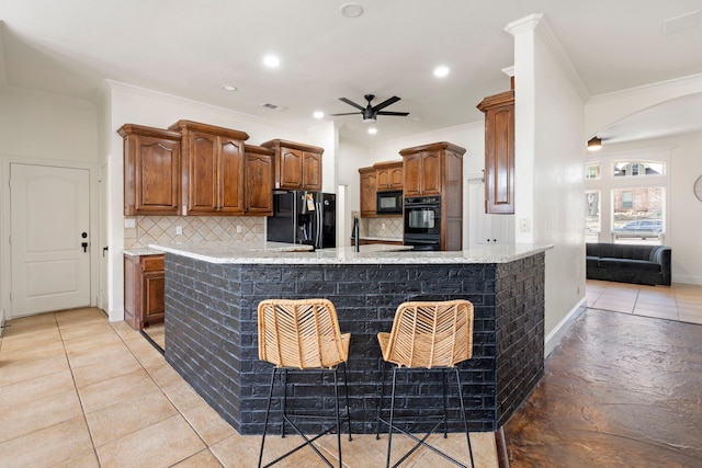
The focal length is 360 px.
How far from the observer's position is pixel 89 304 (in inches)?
196

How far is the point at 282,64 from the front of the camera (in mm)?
3785

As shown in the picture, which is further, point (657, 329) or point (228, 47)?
point (657, 329)

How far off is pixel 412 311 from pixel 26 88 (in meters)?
5.43

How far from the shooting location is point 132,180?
13.7ft

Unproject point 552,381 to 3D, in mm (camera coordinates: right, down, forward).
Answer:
(1569, 1154, 2785)

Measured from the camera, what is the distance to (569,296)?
13.5 ft

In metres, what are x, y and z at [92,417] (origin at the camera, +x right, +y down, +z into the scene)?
(-1.63, 1.16, 2.26)

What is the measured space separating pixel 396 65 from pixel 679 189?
6710 mm

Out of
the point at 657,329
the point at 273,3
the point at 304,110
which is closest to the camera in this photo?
the point at 273,3

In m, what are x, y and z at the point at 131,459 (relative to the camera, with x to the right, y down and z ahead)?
(-1.14, 1.17, 1.86)

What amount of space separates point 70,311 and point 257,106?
3736 millimetres

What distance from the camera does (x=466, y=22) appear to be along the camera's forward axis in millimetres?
2986

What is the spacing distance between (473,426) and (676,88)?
15.2 ft

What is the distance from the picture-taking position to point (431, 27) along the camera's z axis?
3080mm

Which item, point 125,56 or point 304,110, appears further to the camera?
point 304,110

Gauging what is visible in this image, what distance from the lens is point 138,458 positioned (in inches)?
73.4

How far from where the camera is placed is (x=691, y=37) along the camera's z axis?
10.5 ft

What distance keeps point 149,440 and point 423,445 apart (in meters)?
1.53

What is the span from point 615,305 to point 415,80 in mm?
4272

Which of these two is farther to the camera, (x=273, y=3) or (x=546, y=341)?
(x=546, y=341)

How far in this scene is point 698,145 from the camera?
669cm

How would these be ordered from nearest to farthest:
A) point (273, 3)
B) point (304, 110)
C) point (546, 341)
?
point (273, 3) < point (546, 341) < point (304, 110)
